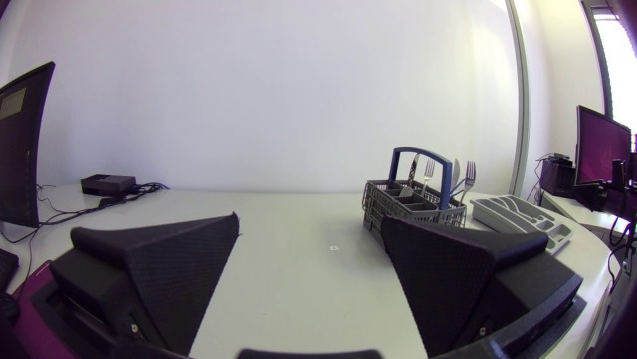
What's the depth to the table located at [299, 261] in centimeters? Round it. It's 40 centimetres away.
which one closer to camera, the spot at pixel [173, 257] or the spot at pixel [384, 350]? The nearer one is the spot at pixel [173, 257].
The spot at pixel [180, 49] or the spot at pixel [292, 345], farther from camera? That would be the spot at pixel [180, 49].
